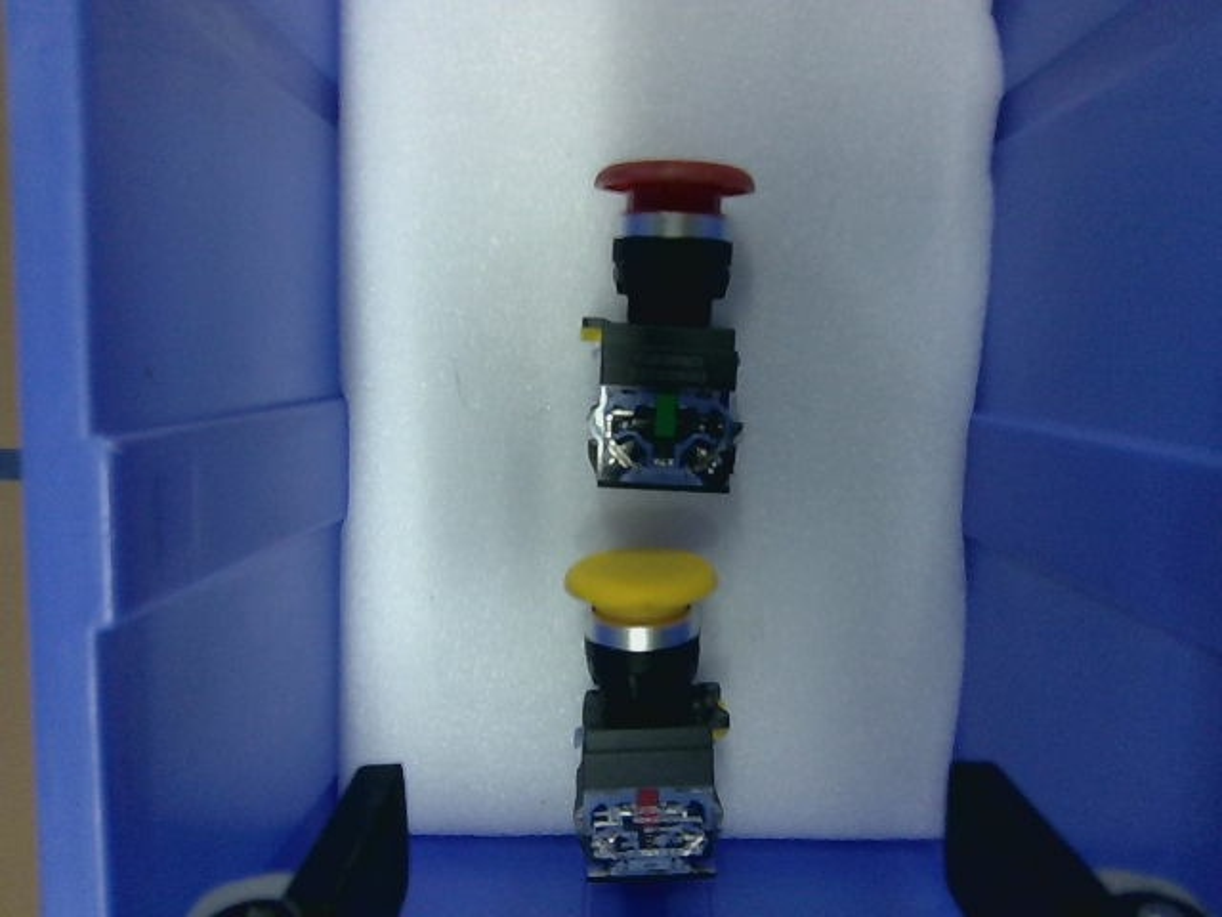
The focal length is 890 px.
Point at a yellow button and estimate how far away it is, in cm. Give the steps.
Position in the image: (634, 587)
Edges: (570, 590), (715, 584)
Apparent span = √((715 − 570)² + (590 − 584)²) = 145 px
Physical span ≈ 3.6 cm
Distance from the camera = focal length × physical span ÷ apparent span = 890 × 3.6 ÷ 145 = 22.1 cm
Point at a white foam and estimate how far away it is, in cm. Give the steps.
Position in the image: (485, 109)
Edges: (353, 416), (966, 418)
Apparent span = √((966 − 353)² + (418 − 416)²) = 613 px
Physical span ≈ 16.5 cm
Distance from the camera = focal length × physical span ÷ apparent span = 890 × 16.5 ÷ 613 = 24.0 cm
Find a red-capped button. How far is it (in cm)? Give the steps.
Position in the image: (680, 186)
Edges: (596, 185), (753, 189)
Apparent span = √((753 − 596)² + (189 − 185)²) = 157 px
Physical span ≈ 3.6 cm
Distance from the camera = focal length × physical span ÷ apparent span = 890 × 3.6 ÷ 157 = 20.4 cm
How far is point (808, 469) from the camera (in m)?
0.240
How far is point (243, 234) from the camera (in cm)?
18.4
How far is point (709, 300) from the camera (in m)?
0.211
